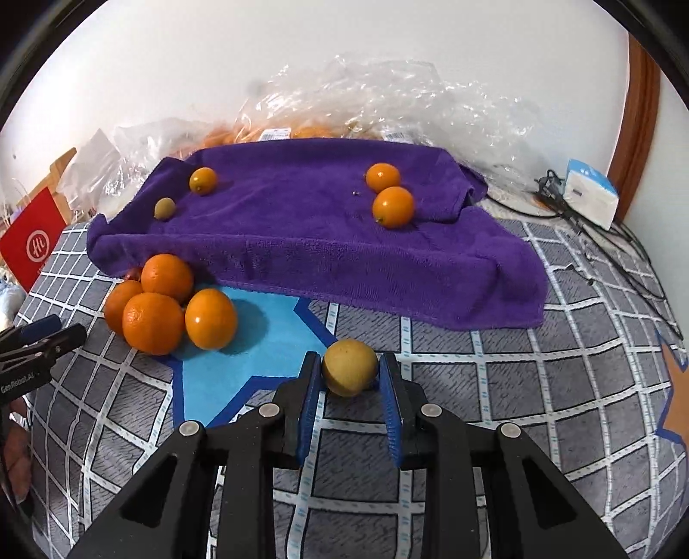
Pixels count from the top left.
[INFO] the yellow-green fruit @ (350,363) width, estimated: 2.3 centimetres
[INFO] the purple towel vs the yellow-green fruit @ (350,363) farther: the purple towel
